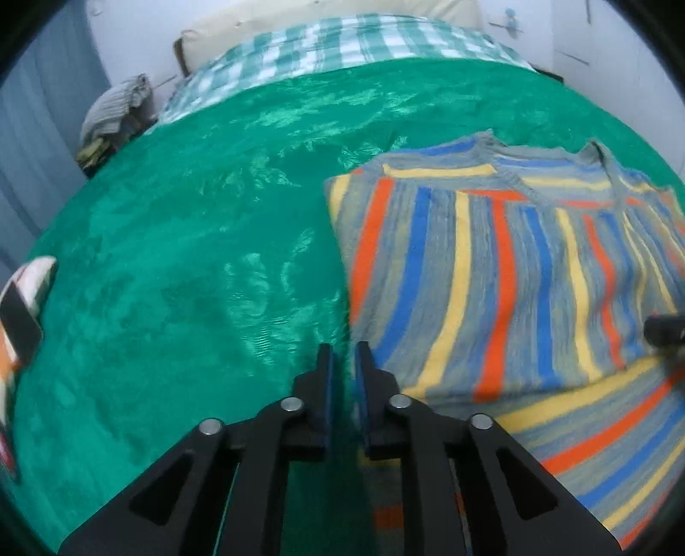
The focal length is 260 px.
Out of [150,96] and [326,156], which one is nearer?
[326,156]

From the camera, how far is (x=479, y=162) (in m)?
0.180

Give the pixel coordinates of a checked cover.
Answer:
(343, 43)

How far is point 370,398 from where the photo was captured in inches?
3.16

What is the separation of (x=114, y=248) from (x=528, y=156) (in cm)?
45.1

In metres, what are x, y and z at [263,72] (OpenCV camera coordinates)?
(-0.303, -0.858, 0.778)

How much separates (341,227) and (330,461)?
124 mm

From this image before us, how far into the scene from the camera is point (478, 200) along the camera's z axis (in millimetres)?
153

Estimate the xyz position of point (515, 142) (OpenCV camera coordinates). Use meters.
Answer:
(0.186, -0.149, 0.202)

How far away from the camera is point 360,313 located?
0.121m

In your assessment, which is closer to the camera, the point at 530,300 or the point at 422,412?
the point at 422,412

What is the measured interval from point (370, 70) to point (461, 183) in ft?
1.894

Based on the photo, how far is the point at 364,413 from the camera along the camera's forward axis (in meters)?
0.076

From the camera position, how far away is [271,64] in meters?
0.786

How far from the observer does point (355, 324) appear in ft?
0.392

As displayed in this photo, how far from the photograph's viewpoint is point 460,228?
13.9 cm

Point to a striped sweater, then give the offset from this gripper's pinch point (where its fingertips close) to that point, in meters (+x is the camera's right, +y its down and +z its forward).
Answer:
(492, 278), offset (0.077, -0.038, -0.014)

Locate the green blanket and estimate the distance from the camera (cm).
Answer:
(193, 257), 18.0 cm

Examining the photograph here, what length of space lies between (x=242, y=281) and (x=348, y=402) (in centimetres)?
9.7
